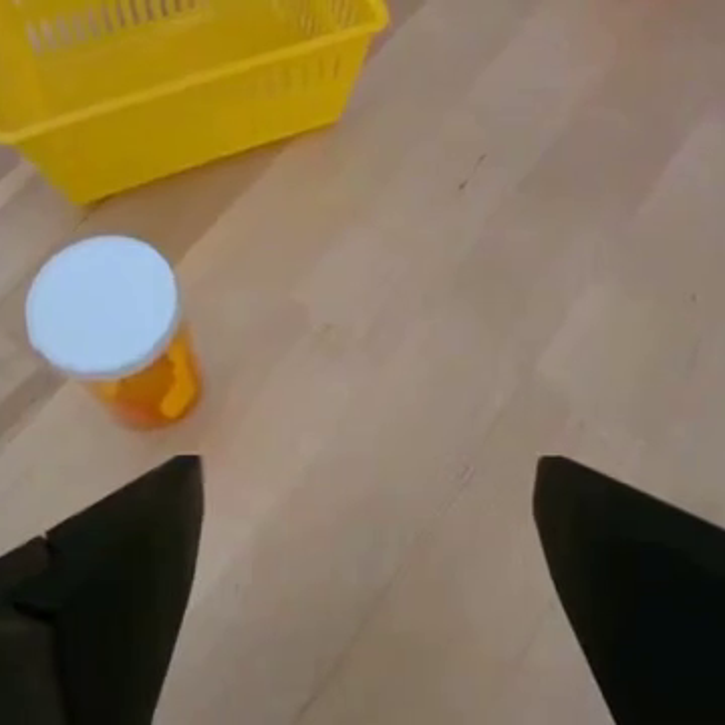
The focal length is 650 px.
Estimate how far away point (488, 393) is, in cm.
24.2
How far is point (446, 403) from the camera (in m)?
0.241
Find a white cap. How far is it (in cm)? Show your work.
Position in the image: (105, 293)
Opposite edges: (27, 308), (178, 308)
Size in the image = 178 - 27 = 151 px
Actual size ≈ 4.3 cm
Depth = focal length * actual size / size in the image = 650 * 4.3 / 151 = 18.5 cm
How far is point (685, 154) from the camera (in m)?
0.280
